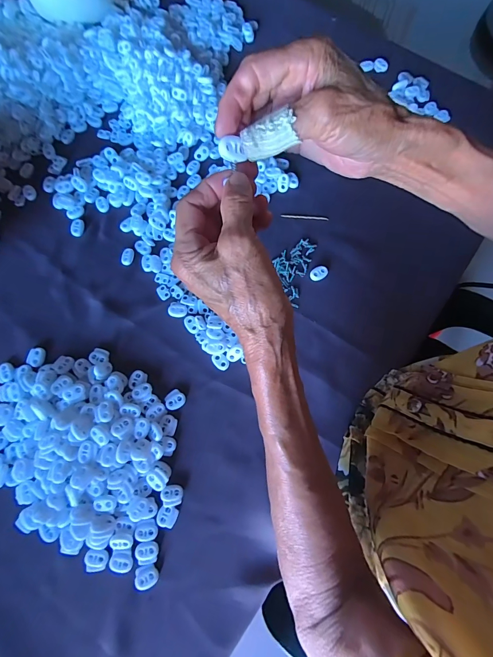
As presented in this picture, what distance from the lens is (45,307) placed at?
1.274 feet

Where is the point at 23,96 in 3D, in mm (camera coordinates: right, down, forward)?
(-296, -309, 436)

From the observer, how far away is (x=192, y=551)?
0.33 metres

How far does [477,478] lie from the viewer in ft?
0.70

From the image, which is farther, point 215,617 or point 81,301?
point 81,301

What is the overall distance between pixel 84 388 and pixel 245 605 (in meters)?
0.27

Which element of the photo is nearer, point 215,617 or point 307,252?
point 215,617

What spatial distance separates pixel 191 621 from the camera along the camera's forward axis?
30.8 cm

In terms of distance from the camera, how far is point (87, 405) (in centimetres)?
34.7

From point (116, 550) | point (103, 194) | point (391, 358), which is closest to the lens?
point (116, 550)

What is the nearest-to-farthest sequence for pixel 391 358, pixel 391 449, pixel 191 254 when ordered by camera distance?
pixel 191 254, pixel 391 449, pixel 391 358

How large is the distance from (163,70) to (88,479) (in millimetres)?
519

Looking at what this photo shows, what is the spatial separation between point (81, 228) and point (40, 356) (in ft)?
0.55

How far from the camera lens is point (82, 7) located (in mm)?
479

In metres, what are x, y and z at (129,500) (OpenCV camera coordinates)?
(-0.117, 0.172, 0.329)

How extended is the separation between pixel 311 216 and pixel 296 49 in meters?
0.25

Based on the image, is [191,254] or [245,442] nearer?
[191,254]

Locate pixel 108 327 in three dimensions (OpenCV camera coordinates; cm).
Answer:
(-16.1, -0.2, 38.4)

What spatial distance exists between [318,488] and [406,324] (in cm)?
26.3

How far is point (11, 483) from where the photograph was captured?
1.090 ft

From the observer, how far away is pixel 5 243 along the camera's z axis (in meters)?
0.41

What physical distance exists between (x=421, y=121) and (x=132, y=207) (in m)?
0.34

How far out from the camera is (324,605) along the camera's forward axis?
210mm
